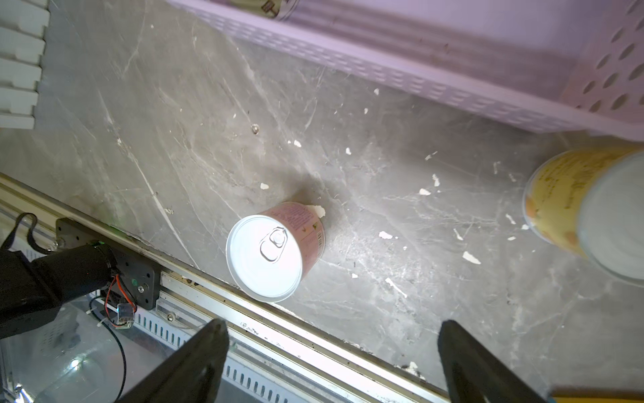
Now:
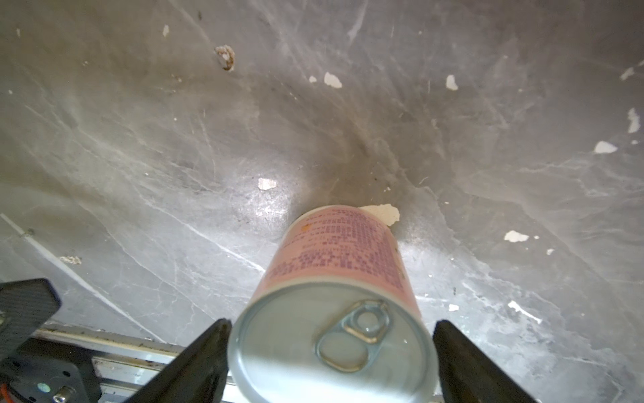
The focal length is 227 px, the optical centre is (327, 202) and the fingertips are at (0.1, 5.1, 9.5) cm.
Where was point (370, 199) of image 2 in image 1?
[311, 202]
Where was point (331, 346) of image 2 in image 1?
[265, 248]
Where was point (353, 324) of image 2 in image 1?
[274, 238]
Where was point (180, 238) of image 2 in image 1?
[220, 208]
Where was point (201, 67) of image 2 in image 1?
[245, 131]
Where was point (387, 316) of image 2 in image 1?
[286, 236]
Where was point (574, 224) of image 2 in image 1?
[415, 233]
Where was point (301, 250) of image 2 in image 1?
[267, 212]
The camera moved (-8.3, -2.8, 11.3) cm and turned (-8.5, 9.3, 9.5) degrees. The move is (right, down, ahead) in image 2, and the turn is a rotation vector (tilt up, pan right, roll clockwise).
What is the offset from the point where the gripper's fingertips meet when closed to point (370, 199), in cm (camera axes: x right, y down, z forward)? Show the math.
Match in image 1: (311, 202)
Lens distortion: small
Without the rotation = (311, 202) rotated by (8.5, -9.3, -9.5) degrees = (270, 174)
Parallax in x = 270 - 370 = -100 px
Pixels from centre = 270 - 327 = -57 px
Depth = (focal length * move right - pixels from centre * move ahead) / parallax = (227 * (-8.3) - (-57) * 11.3) / (-100) = (-1884.1 - (-644.1)) / (-100) = -1240 / (-100) = 12.4 cm
Right of the camera = (x - centre x) * depth / focal length = (370 - 327) * 12.4 / 227 = 2.3 cm
Down from the camera = (y - centre y) * depth / focal length = (199 - 202) * 12.4 / 227 = -0.2 cm
From the fingertips = (right, down, depth) - fingertips = (2.3, -0.2, 12.4) - (0.1, 5.1, 9.5) = (2.2, -5.3, 2.9) cm
Between the fingers? no
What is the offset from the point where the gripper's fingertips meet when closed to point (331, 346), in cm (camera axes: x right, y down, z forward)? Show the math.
Match in image 1: (265, 248)
Lens distortion: small
Without the rotation = (265, 248) rotated by (8.5, -9.3, -9.5) degrees = (231, 228)
Parallax in y = 228 - 346 = -118 px
Pixels from centre = 228 - 202 = 26 px
Depth = (focal length * move down - pixels from centre * move ahead) / parallax = (227 * (-2.8) - 26 * 11.3) / (-118) = (-635.6 - 293.8) / (-118) = -929.4 / (-118) = 7.9 cm
Right of the camera ~ 0.1 cm
Down from the camera ~ 4.7 cm
From the fingertips = (right, down, depth) - fingertips = (0.1, 4.7, 7.9) - (0.1, 5.1, 9.5) = (0.0, -0.4, -1.6) cm
Between the fingers? maybe
